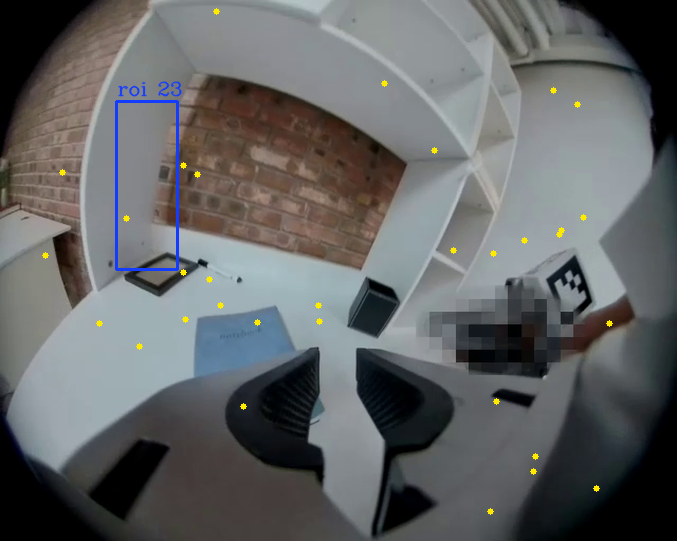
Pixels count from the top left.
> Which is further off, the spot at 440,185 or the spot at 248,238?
The spot at 248,238.
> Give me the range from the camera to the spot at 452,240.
55.4 centimeters.
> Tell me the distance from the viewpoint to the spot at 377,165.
50.8 centimeters.
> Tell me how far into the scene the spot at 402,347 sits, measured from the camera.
40.2 centimeters.
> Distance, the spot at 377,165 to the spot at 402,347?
60.6 centimeters.
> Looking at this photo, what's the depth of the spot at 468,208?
50.0 centimeters.
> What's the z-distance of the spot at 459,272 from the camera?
47.5 centimeters.
